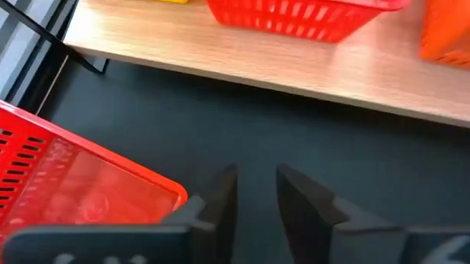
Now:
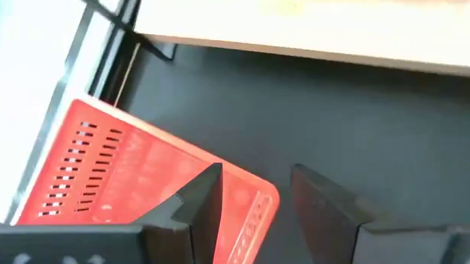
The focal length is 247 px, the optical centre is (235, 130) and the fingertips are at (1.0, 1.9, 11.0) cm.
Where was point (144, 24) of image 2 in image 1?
[74, 39]
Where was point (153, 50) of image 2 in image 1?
[84, 63]
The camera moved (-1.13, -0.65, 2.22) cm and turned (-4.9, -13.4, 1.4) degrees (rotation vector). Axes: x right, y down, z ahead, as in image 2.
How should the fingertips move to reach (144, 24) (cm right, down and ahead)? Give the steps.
Same point in image 1: (74, 39)
Lens distortion: small
Without the rotation = (74, 39) rotated by (4.9, 13.4, -1.4) degrees = (141, 29)
Shift in y = 29 - 24 = 5 px, too small to triangulate
Depth: about 18.0 cm
Right of the camera = (x - centre x) * depth / focal length = (144 - 235) * 18.0 / 247 = -6.6 cm
Down from the camera = (y - centre y) * depth / focal length = (24 - 130) * 18.0 / 247 = -7.7 cm
From the fingertips = (right, down, depth) - fingertips = (-6.6, -7.7, 18.0) - (1.0, 1.9, 11.0) = (-7.6, -9.6, 7.0) cm
Between the fingers? no
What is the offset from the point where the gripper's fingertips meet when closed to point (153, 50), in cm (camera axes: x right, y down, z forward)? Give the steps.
Same point in image 1: (84, 63)
Lens distortion: small
Without the rotation = (84, 63) rotated by (4.9, 13.4, -1.4) degrees = (150, 51)
Shift in x = 150 - 153 = -3 px, too small to triangulate
Depth: about 20.5 cm
Right of the camera = (x - centre x) * depth / focal length = (153 - 235) * 20.5 / 247 = -6.8 cm
Down from the camera = (y - centre y) * depth / focal length = (50 - 130) * 20.5 / 247 = -6.6 cm
From the fingertips = (right, down, depth) - fingertips = (-6.8, -6.6, 20.5) - (1.0, 1.9, 11.0) = (-7.8, -8.5, 9.5) cm
Between the fingers? no
